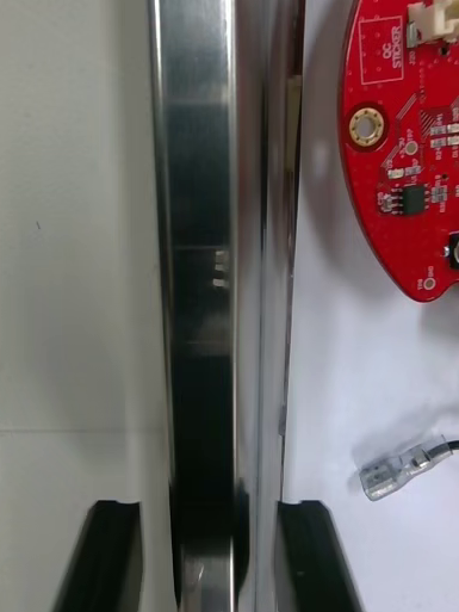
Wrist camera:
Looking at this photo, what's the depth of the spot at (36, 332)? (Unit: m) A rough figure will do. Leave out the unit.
0.10

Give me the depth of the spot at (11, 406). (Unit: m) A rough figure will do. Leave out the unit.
0.11

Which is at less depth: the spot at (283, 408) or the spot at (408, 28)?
spot at (408, 28)

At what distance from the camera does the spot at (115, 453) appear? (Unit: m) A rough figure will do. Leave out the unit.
0.11

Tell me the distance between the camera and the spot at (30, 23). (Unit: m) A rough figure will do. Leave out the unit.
0.08

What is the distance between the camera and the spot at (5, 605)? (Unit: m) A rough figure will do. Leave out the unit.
0.13

